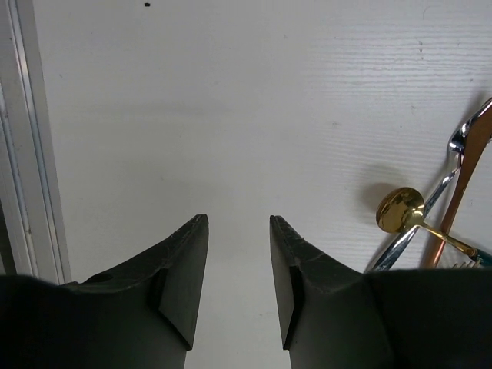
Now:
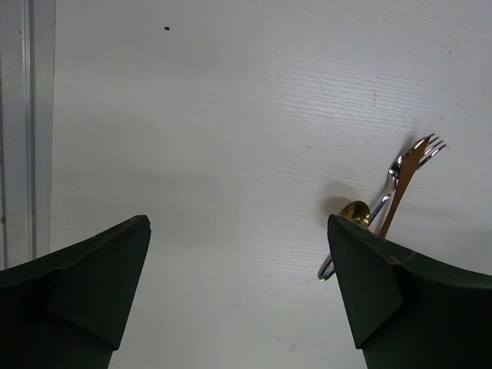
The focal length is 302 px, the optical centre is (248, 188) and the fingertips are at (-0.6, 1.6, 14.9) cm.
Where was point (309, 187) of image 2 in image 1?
[339, 175]
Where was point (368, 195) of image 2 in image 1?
[422, 178]
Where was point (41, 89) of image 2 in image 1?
[38, 97]
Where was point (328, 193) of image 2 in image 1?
[365, 179]
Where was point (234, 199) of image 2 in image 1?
[249, 196]
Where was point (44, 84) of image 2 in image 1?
[41, 90]
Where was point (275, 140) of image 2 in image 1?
[290, 120]
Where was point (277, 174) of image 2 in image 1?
[297, 161]
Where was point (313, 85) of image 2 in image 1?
[332, 44]
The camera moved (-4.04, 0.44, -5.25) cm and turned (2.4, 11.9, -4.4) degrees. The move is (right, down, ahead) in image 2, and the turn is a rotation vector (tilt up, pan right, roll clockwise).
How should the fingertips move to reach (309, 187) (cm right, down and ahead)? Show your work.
Match in image 1: (339, 175)
Lens distortion: small
Without the rotation = (339, 175) rotated by (-2.4, -11.9, 4.4) degrees = (274, 192)
Parallax in x = 274 - 309 = -35 px
Pixels from centre = 274 - 248 = 26 px
Depth = (focal length * move right - pixels from centre * move ahead) / parallax = (302 * (-4.04) - 26 * (-5.25)) / (-35) = (-1220.08 - (-136.5)) / (-35) = -1083.58 / (-35) = 31.0 cm
Right of the camera = (x - centre x) * depth / focal length = (309 - 248) * 31.0 / 302 = 6.3 cm
Down from the camera = (y - centre y) * depth / focal length = (187 - 188) * 31.0 / 302 = -0.1 cm
Offset = (right, down, depth) - fingertips = (6.3, -0.1, 31.0) - (-0.6, 1.6, 14.9) = (6.9, -1.7, 16.1) cm
Is that point where the fingertips would close? no
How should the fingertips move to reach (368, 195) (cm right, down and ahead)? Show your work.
Match in image 1: (422, 178)
Lens distortion: small
Without the rotation = (422, 178) rotated by (-2.4, -11.9, 4.4) degrees = (346, 201)
Parallax in x = 346 - 368 = -22 px
Pixels from centre = 346 - 248 = 98 px
Depth = (focal length * move right - pixels from centre * move ahead) / parallax = (302 * (-4.04) - 98 * (-5.25)) / (-22) = (-1220.08 - (-514.5)) / (-22) = -705.58 / (-22) = 32.1 cm
Right of the camera ~ 12.9 cm
Down from the camera ~ 0.7 cm
Offset = (right, down, depth) - fingertips = (12.9, 0.7, 32.1) - (-0.6, 1.6, 14.9) = (13.5, -0.9, 17.2) cm
Is that point where the fingertips would close? no
